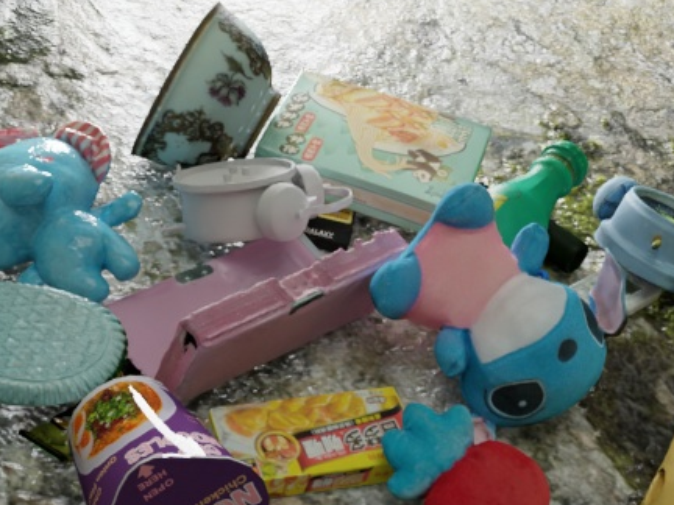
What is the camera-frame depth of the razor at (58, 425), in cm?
108.8
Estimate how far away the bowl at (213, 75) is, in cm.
129.3
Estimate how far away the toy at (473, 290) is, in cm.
112.2
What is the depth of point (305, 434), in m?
1.07
